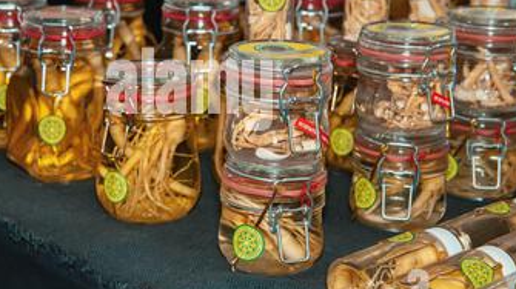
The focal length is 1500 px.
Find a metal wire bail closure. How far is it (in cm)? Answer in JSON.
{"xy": [5, 33], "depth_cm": 168.1}
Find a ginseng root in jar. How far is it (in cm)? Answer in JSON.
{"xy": [59, 94], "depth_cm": 158.8}
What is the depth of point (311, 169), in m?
1.39
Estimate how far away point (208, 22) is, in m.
1.62
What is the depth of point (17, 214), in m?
1.52
